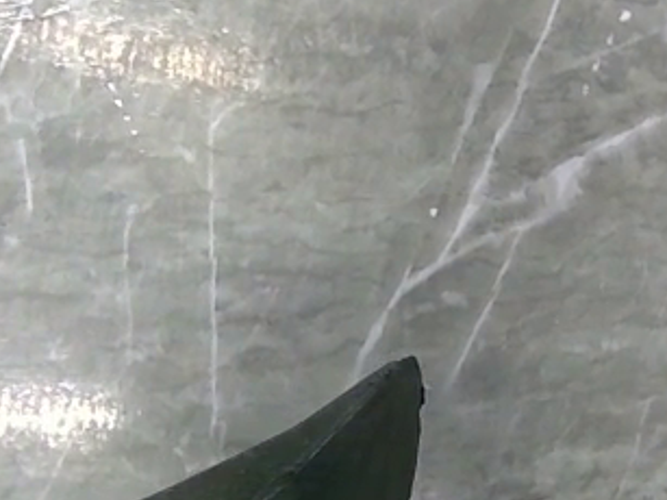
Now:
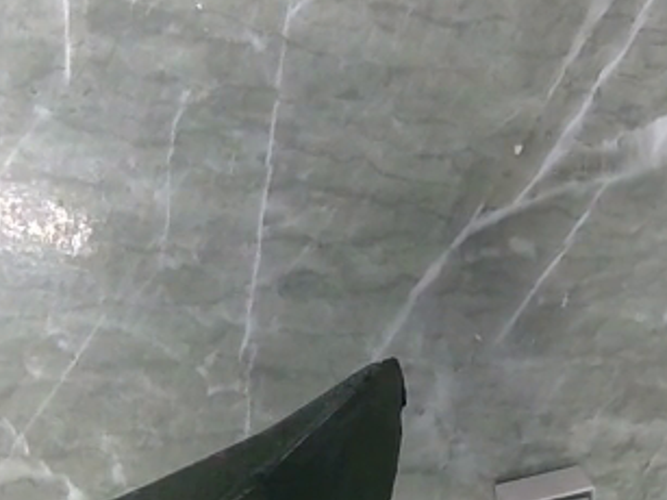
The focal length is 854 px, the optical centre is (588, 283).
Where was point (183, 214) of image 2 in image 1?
[143, 311]
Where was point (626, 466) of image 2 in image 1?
[596, 494]
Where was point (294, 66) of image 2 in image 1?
[222, 170]
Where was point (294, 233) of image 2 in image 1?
[244, 315]
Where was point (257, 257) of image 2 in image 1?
[214, 341]
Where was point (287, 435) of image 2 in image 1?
on the gripper
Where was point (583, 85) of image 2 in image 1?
[482, 148]
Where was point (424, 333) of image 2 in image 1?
hidden
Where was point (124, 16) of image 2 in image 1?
[72, 150]
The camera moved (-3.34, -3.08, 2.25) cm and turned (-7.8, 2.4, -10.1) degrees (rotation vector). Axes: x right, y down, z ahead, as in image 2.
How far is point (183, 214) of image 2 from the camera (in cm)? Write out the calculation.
Match in image 1: (143, 311)
Lens distortion: small
Without the rotation = (143, 311) rotated by (7.8, -2.4, 10.1) degrees = (104, 110)
Parallax in y = 110 − 214 = -104 px
Pixels from centre = 110 − 283 = -173 px
Depth = (focal length × move down − pixels from centre × move ahead) ÷ parallax = (854 × (-3.08) − (-173) × 2.25) ÷ (-104) = (-2630.32 − (-389.25)) ÷ (-104) = -2241.07 ÷ (-104) = 21.5 cm
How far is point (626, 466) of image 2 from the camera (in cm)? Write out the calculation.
Match in image 1: (596, 494)
Lens distortion: small
Without the rotation = (596, 494) rotated by (7.8, -2.4, 10.1) degrees = (534, 370)
Parallax in y = 370 − 466 = -96 px
Pixels from centre = 370 − 283 = 87 px
Depth = (focal length × move down − pixels from centre × move ahead) ÷ parallax = (854 × (-3.08) − 87 × 2.25) ÷ (-96) = (-2630.32 − 195.75) ÷ (-96) = -2826.07 ÷ (-96) = 29.4 cm
